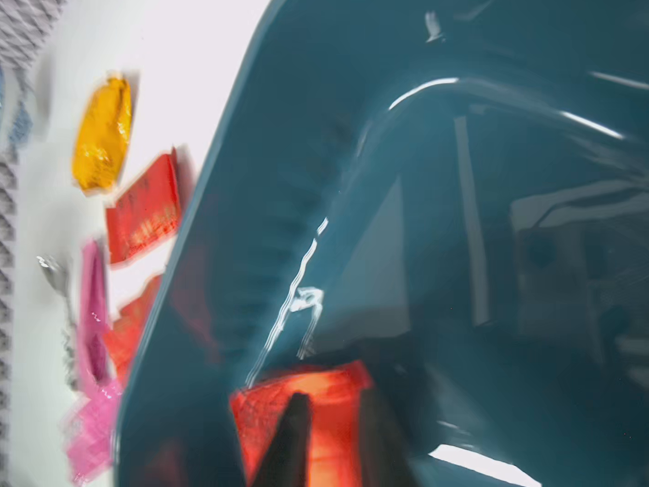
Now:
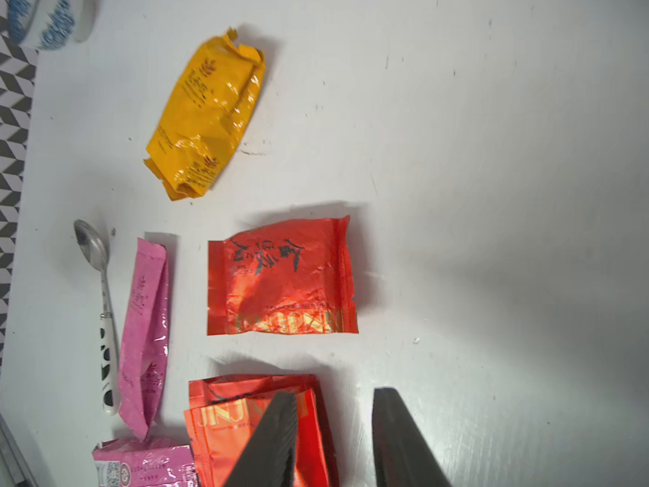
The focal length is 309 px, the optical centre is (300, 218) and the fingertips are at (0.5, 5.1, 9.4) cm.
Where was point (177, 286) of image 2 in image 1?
[106, 267]
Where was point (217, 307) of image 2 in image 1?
[115, 250]
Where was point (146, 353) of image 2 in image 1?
[89, 326]
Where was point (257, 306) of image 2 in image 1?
[132, 228]
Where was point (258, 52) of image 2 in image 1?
[123, 81]
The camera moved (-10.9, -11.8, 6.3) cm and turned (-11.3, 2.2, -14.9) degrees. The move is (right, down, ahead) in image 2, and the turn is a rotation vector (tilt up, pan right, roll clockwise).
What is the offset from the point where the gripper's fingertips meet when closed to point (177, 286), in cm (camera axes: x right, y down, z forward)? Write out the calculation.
In image 1: (106, 267)
Lens distortion: small
With the camera's turn undone = (106, 267) rotated by (11.3, -2.2, 14.9) degrees = (90, 152)
Disparity in y = 152 - 286 = -134 px
Pixels from centre = 152 - 218 = -66 px
Depth = (focal length × move down - pixels from centre × move ahead) / disparity = (309 × (-11.8) - (-66) × 6.3) / (-134) = (-3646.2 - (-415.8)) / (-134) = -3230.4 / (-134) = 24.1 cm
Right of the camera ≈ -9.6 cm
Down from the camera ≈ 5.0 cm
Offset = (right, down, depth) - fingertips = (-9.6, 5.0, 24.1) - (0.5, 5.1, 9.4) = (-10.1, -0.1, 14.7) cm
Is that point where the fingertips would close? no
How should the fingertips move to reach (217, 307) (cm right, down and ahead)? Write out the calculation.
In image 1: (115, 250)
Lens distortion: small
With the camera's turn undone = (115, 250) rotated by (11.3, -2.2, 14.9) degrees = (102, 137)
Disparity in y = 137 - 307 = -170 px
Pixels from centre = 137 - 218 = -81 px
Depth = (focal length × move down - pixels from centre × move ahead) / disparity = (309 × (-11.8) - (-81) × 6.3) / (-170) = (-3646.2 - (-510.3)) / (-170) = -3135.9 / (-170) = 18.4 cm
Right of the camera ≈ -5.0 cm
Down from the camera ≈ 4.9 cm
Offset = (right, down, depth) - fingertips = (-5.0, 4.9, 18.4) - (0.5, 5.1, 9.4) = (-5.5, -0.2, 9.0) cm
Is that point where the fingertips would close? no
